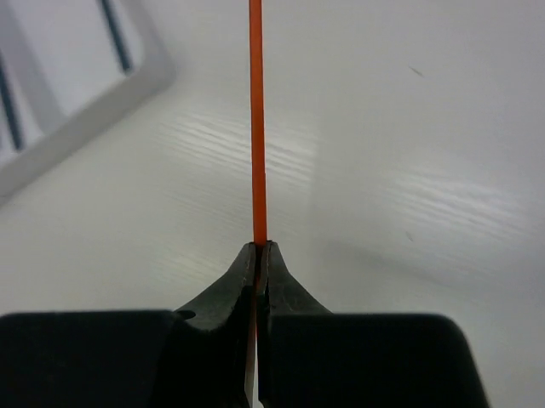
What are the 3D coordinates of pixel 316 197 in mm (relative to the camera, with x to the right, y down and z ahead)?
(29, -6, 230)

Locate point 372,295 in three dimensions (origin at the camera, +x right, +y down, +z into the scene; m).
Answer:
(0.066, 0.059, 0.224)

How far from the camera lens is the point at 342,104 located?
0.731ft

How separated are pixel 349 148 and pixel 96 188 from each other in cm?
20.1

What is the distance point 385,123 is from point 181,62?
0.15m

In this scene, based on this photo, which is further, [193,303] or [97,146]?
[97,146]

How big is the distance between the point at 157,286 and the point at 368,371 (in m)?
0.26

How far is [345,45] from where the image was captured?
0.22 metres

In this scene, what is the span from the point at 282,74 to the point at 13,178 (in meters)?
0.23

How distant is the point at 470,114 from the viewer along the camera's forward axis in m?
0.20

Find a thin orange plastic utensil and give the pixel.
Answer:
[255, 127]

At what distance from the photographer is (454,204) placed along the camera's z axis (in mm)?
210

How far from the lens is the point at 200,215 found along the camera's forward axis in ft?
0.82

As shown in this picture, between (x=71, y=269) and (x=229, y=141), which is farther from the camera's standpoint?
(x=71, y=269)

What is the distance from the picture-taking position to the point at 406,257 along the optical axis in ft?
0.71

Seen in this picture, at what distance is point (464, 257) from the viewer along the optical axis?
0.21 metres

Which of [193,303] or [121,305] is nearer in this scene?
[193,303]

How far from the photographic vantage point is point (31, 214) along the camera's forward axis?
288mm
